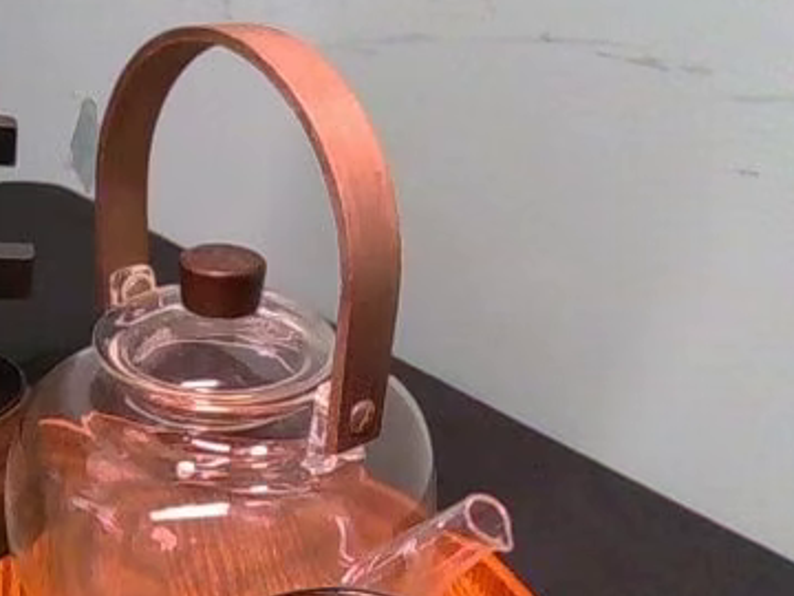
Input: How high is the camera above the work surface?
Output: about 20.6 centimeters
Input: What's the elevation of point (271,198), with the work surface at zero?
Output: about 6.0 centimeters
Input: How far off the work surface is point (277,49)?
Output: about 18.4 centimeters
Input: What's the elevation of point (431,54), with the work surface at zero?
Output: about 16.2 centimeters
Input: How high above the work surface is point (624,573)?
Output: about 0.0 centimeters
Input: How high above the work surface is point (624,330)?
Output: about 6.1 centimeters
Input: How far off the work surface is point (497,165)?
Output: about 11.8 centimeters
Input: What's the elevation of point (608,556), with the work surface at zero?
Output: about 0.0 centimeters
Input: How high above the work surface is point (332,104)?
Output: about 17.4 centimeters
